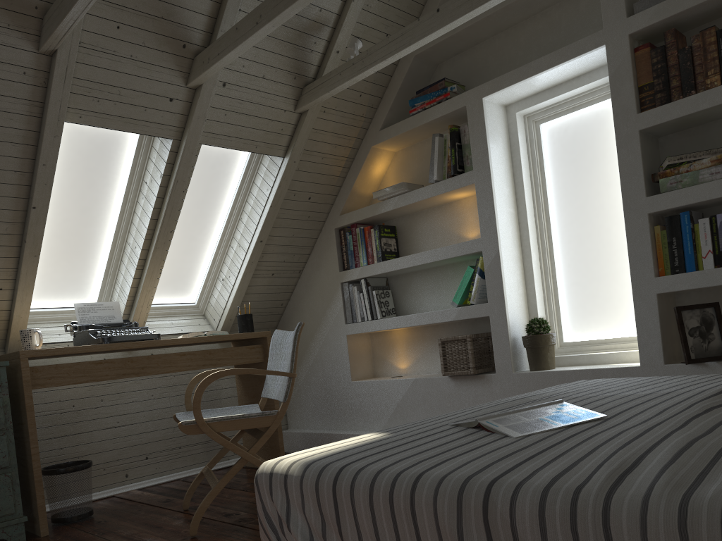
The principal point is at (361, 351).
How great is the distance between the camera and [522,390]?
2941 mm

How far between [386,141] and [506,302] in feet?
3.87

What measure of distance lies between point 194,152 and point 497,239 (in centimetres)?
149

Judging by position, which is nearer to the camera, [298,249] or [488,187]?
[488,187]

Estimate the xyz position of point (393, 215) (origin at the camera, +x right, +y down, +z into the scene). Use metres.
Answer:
(0.18, -0.78, 3.57)

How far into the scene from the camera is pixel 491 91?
2922 mm

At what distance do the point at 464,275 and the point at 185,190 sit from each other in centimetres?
146

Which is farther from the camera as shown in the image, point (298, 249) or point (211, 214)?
point (298, 249)

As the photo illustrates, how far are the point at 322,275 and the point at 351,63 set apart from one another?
4.49 ft

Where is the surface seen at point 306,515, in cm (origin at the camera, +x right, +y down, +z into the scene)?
(-10, 30, 114)

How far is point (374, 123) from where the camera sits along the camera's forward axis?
3462 mm

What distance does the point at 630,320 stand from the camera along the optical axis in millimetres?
2910

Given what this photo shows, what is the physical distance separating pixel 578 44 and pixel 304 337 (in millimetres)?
2286

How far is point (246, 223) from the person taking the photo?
3.58 m

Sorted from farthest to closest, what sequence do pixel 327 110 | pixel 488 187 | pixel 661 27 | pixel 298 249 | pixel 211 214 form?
pixel 298 249
pixel 211 214
pixel 327 110
pixel 488 187
pixel 661 27

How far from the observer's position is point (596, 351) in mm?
2953

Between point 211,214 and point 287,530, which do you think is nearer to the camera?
point 287,530

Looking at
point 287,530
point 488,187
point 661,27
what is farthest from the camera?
point 488,187

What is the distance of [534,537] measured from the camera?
0.81 metres

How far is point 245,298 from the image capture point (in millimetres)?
3879

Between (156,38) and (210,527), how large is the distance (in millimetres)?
1990

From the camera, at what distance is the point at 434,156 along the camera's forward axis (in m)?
3.16

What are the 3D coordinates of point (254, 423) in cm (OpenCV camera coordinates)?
(-42, 29, 248)
